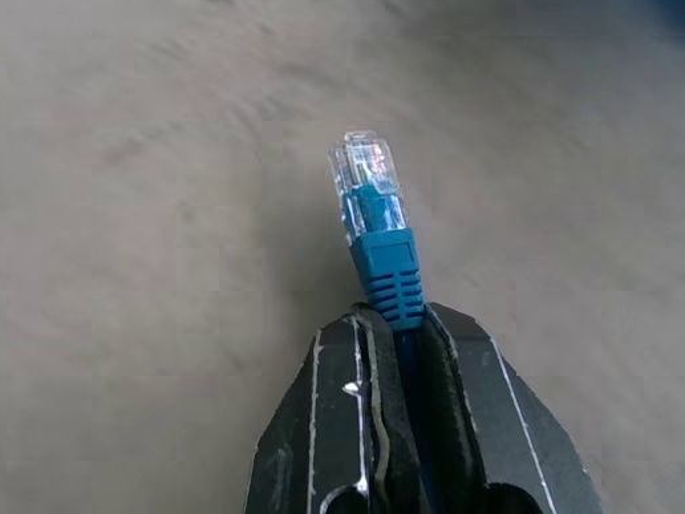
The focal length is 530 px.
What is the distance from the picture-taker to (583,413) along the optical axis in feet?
0.329

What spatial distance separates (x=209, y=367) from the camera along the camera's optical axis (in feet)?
0.332

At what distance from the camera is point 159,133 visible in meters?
0.127

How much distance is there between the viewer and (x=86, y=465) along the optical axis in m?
0.091

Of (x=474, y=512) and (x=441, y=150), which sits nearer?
(x=474, y=512)

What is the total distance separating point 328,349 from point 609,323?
0.215 feet

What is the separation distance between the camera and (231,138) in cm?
12.7

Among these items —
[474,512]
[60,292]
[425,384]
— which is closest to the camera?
[474,512]

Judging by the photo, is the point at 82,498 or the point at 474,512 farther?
the point at 82,498

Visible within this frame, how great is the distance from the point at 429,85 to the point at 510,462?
0.101 metres

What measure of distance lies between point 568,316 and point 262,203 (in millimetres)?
70

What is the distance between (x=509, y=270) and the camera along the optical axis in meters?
0.114

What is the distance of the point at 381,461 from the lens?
0.063 meters

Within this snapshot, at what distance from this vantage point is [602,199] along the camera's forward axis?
0.398 feet

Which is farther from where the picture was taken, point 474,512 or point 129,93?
point 129,93

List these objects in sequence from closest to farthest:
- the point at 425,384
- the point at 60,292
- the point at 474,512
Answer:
the point at 474,512 < the point at 425,384 < the point at 60,292

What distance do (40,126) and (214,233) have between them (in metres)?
0.053

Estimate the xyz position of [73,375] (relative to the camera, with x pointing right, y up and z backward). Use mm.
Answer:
(-51, -23, -99)

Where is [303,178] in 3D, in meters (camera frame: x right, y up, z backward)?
(-0.009, 0.018, -0.123)

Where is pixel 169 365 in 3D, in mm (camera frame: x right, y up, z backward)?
(-33, -21, -101)

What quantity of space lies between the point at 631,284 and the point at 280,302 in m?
0.075

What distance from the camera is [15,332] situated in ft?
0.335

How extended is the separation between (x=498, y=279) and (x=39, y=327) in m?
0.095
